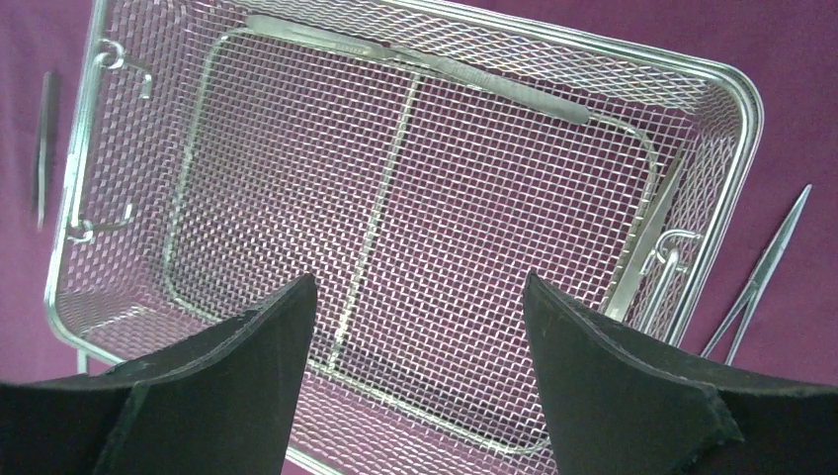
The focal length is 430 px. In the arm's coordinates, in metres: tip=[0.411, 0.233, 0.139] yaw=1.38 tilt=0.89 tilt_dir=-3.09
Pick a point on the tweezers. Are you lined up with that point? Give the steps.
Tweezers: at (44, 147)
Spot straight below the gripper: (474, 258)
Gap right in the image ≈ -0.363 m
Gap up in the image ≈ 0.085 m
Image right, in the arm's axes = (cos(yaw), sin(yaw)) = (cos(1.38), sin(1.38)) = (0.190, 0.982)
Image up, in the arm's axes = (-sin(yaw), cos(yaw)) = (-0.982, 0.190)
Move = gap right × image right + gap up × image up = -0.363 × (0.190, 0.982) + 0.085 × (-0.982, 0.190) = (-0.152, -0.340) m
Goal = tip + move = (0.411, 0.233) + (-0.152, -0.340) = (0.259, -0.107) m
Length of the move = √((-0.152)² + (-0.340)²) = 0.372 m
Lined up (within 0.02 m)? 0.372 ≥ 0.02, so no
